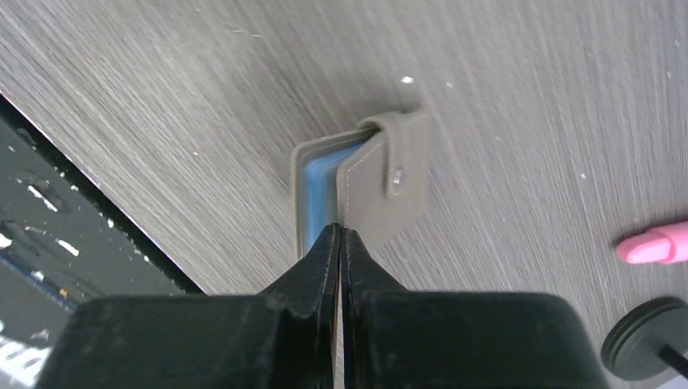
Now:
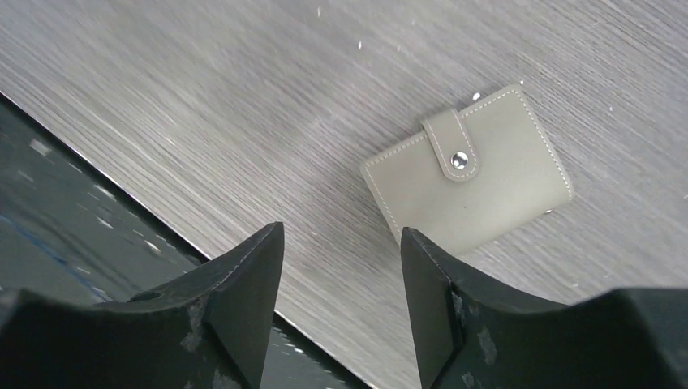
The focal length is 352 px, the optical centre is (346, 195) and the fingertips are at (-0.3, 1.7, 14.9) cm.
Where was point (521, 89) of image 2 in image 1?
[433, 115]
